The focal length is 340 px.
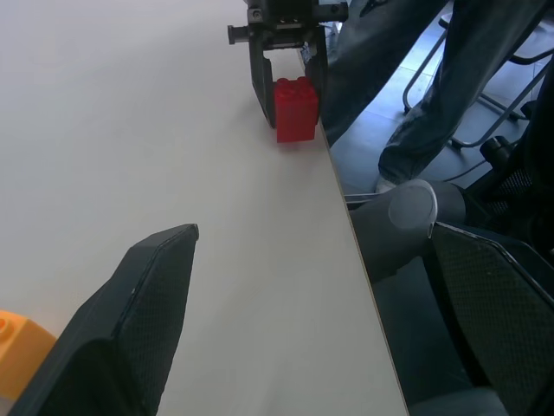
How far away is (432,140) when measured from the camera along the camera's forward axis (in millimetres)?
898

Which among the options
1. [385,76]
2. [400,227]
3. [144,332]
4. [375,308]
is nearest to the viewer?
[144,332]

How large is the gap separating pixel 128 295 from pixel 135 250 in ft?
0.050

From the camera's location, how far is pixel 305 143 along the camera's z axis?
29.1cm

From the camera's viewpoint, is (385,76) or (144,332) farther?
(385,76)

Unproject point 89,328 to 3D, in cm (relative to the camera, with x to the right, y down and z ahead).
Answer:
(-3.1, 2.0, 5.7)

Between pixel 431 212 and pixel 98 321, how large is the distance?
0.375 m

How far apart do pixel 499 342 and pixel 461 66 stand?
2.863 ft

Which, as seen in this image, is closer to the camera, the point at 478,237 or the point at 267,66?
the point at 478,237

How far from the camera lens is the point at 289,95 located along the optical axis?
0.263 meters

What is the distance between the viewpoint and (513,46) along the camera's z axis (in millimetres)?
716

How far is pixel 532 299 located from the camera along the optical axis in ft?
0.206

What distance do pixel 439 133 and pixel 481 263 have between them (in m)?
0.913

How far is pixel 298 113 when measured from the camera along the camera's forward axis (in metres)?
0.268

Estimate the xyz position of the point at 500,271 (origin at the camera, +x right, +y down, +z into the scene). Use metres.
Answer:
(0.047, 0.013, 0.071)

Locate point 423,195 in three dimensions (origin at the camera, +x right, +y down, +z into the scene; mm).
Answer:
(166, -16, 386)

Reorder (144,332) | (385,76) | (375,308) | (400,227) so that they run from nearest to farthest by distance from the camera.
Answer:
(144,332) < (375,308) < (400,227) < (385,76)

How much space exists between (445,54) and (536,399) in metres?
0.901

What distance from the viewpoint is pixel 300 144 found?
291 millimetres

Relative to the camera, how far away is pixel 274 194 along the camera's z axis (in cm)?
26.3

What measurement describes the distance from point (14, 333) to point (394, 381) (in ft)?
0.610

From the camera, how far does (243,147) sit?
289 millimetres
